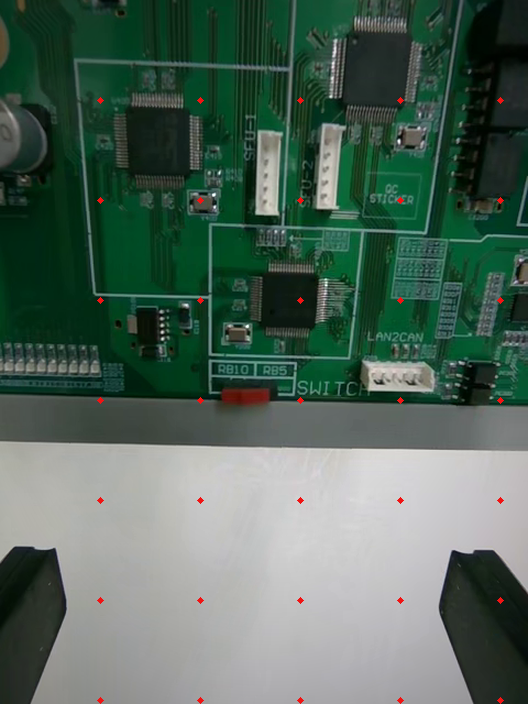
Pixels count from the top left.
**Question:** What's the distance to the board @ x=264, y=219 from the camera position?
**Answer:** Depth: 2.9 in.

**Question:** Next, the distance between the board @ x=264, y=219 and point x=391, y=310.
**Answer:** I get 1.1 in.

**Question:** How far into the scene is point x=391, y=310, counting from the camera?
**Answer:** Roughly 3.1 in.

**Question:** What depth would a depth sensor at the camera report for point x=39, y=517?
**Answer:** 10.2 in or so.

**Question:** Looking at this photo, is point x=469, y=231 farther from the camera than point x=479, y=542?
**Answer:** no

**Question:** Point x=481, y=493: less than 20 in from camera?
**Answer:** yes

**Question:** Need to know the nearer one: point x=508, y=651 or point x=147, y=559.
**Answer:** That would be point x=508, y=651.

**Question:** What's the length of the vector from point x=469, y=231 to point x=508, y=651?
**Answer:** It comes to 2.8 in.

